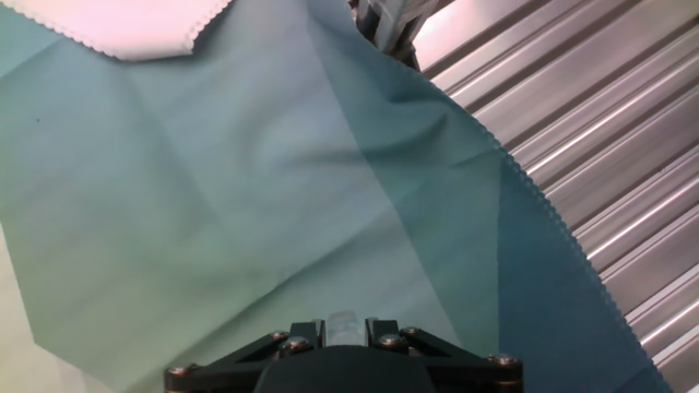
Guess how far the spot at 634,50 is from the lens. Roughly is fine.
15 in
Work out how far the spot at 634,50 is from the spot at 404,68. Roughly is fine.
8 in
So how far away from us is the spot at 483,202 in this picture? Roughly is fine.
15 in
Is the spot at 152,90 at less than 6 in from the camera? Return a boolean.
false
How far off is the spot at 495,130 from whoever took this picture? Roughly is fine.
15 in
